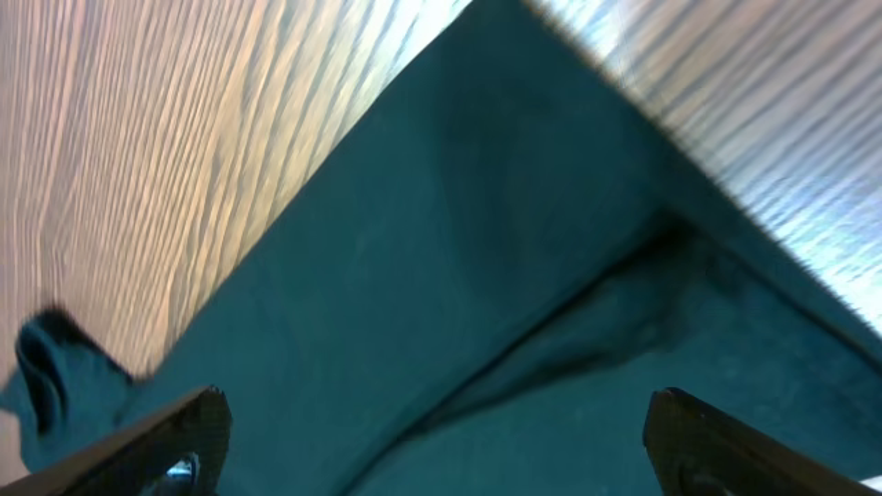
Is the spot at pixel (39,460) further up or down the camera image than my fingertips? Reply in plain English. In the camera image, the spot at pixel (39,460) appears further down.
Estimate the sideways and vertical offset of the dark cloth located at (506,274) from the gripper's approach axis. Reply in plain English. To center the dark cloth located at (506,274) on the tool axis, the gripper moves 3.1 cm right and 2.7 cm down.
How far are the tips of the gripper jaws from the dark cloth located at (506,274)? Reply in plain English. About 11.9 cm from the dark cloth located at (506,274).
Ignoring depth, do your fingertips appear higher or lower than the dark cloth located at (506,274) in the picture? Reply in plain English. The fingertips are lower in the picture.
